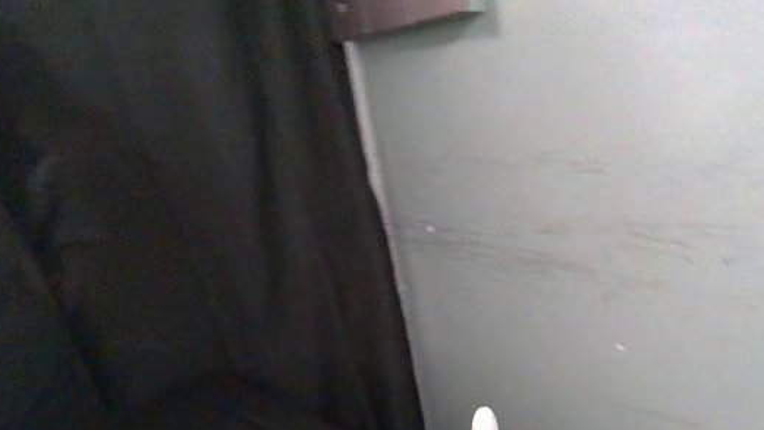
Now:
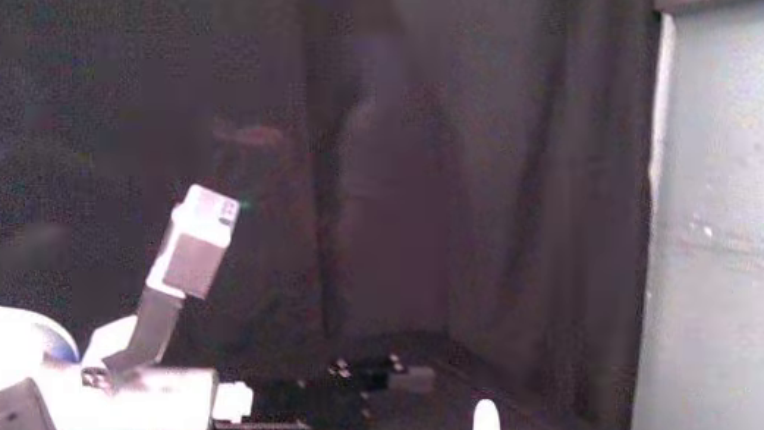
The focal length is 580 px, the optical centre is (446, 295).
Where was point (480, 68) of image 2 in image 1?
[184, 128]
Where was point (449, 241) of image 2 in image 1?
[207, 289]
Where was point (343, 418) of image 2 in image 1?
out of view
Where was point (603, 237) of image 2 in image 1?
[348, 249]
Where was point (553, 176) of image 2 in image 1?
[287, 208]
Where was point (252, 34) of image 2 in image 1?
out of view
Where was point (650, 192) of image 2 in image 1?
[376, 199]
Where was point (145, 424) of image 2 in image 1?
out of view
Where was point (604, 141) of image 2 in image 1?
[324, 167]
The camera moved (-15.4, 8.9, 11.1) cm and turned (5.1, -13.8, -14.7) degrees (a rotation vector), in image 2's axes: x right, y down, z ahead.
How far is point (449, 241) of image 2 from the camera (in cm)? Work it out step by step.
Same point in image 1: (207, 289)
Lens distortion: small
Corrected for the turn = (207, 289) rotated by (-5.1, 13.8, 14.7) degrees = (359, 300)
Disparity in x = 359 − 449 = -90 px
Pixels from centre = 359 − 446 = -87 px
Depth = (focal length × move right − pixels from centre × move ahead) / disparity = (580 × (-15.4) − (-87) × 11.1) / (-90) = (-8932 − (-965.7)) / (-90) = -7966.3 / (-90) = 88.5 cm
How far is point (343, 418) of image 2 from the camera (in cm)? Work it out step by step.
Same point in image 1: out of view, so can't triangulate
Depth ≈ 38.1 cm
